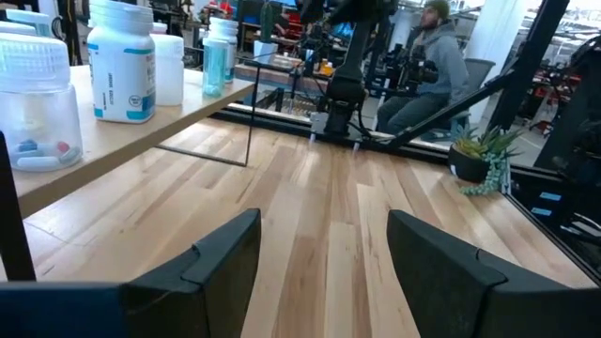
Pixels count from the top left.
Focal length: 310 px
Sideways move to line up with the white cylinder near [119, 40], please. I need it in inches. About 5.3 inches to the left, I think.
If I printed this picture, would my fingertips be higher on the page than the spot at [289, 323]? Yes.
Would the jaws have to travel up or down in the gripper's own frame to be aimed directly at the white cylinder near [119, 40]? Move up.
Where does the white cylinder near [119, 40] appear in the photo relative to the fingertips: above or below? The white cylinder near [119, 40] appears above the fingertips in the photo.
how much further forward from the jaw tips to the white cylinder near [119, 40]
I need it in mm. Roughly 124 millimeters.
